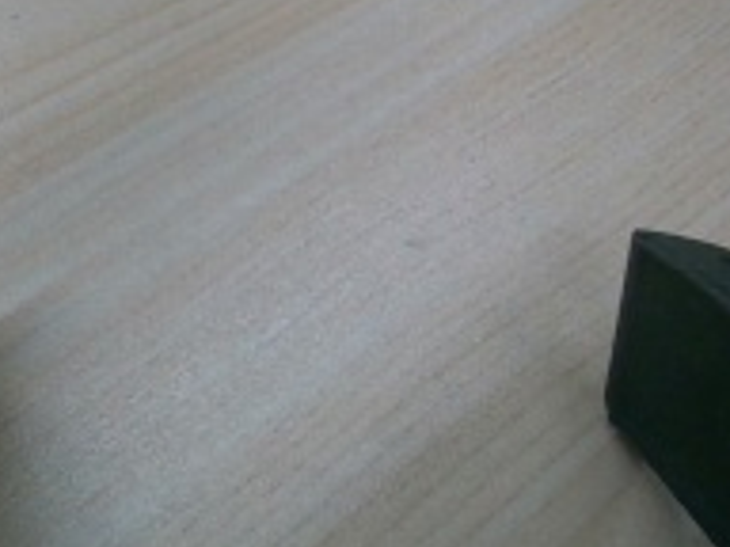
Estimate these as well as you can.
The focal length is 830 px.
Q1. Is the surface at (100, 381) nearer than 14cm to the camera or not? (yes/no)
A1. yes

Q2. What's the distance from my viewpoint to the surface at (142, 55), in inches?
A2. 4.9in

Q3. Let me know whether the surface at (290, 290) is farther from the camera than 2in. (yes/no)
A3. yes

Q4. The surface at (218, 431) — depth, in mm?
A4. 101mm

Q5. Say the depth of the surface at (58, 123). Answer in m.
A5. 0.116m

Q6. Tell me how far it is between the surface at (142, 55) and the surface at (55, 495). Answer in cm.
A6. 6.7cm

